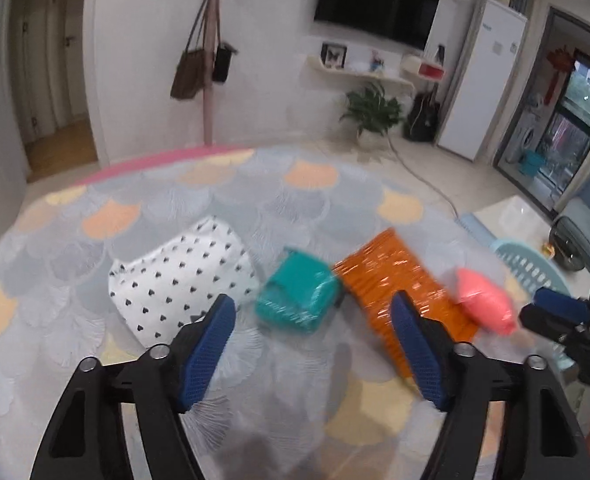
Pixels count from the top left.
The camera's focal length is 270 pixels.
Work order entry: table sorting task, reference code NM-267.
Does the white dotted pouch at pixel (183, 280) fall at a range of less than 0.1 metres from the camera?
Answer: No.
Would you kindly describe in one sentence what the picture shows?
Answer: Black gripper jaws with blue pads extend over a patterned tablecloth on which several soft items lie, with a white-walled living space in the background.
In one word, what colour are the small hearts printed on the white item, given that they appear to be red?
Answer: Black
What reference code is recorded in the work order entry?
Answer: Reference code NM-267
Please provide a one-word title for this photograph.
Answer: Packets
Tell me the distance between the white dotted pouch at pixel (183, 280) and the pink packet at pixel (485, 302).
Answer: The distance is about 0.19 metres.
What's the camera depth reading for the teal packet at pixel (299, 296)?
Answer: The camera is 0.15 metres from the teal packet at pixel (299, 296).
